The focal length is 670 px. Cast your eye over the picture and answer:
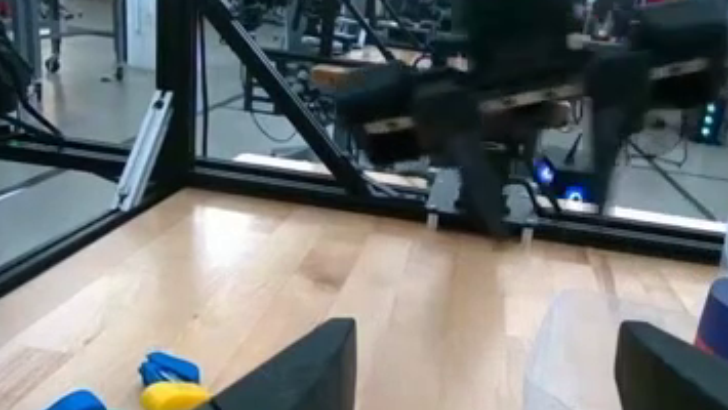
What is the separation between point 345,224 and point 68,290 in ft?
0.954

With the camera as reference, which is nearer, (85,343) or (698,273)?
(85,343)

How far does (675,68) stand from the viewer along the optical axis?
30.3 centimetres

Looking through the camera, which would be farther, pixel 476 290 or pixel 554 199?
pixel 554 199

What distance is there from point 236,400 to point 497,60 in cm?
27.1

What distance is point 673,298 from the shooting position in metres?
0.615

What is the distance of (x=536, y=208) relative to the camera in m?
0.764

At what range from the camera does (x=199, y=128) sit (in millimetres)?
836

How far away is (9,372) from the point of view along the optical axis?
1.376ft

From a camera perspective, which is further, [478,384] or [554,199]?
[554,199]

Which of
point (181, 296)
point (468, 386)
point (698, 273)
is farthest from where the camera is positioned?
point (698, 273)

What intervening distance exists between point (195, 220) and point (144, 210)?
6.4 centimetres

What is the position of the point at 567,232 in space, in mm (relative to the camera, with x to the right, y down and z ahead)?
(234, 32, 742)

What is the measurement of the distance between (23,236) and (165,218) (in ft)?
6.770

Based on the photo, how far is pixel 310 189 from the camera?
78.7 centimetres

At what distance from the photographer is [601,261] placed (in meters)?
0.689

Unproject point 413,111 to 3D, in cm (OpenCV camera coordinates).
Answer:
(2.5, -4.6, 33.0)

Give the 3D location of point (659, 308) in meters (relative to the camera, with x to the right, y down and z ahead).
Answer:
(0.273, 0.095, 0.582)

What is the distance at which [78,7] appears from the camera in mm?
4954

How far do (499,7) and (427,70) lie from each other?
47mm

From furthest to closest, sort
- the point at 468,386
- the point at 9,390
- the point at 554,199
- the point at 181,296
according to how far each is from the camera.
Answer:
1. the point at 554,199
2. the point at 181,296
3. the point at 468,386
4. the point at 9,390

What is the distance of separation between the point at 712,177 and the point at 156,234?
373.7 cm

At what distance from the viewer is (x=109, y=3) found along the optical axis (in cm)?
496.0
